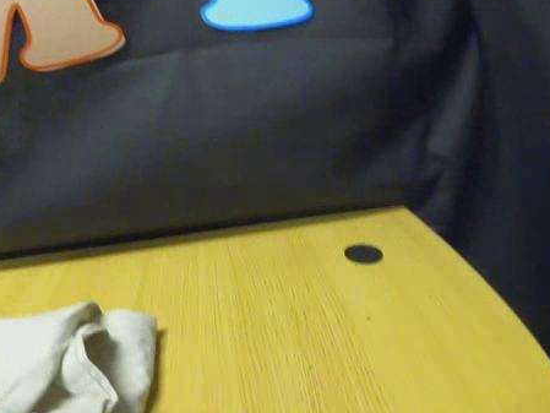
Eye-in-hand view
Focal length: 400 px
Seen from the camera, the surface at (42, 65) lies at a depth of 44.5 cm.
The range from the camera to the surface at (255, 70) is 52.8 cm.
Measured point to point, the surface at (371, 96) and the surface at (42, 159) are 50.5 cm apart.
The surface at (170, 20) lies at roughly 48.0 cm from the camera.
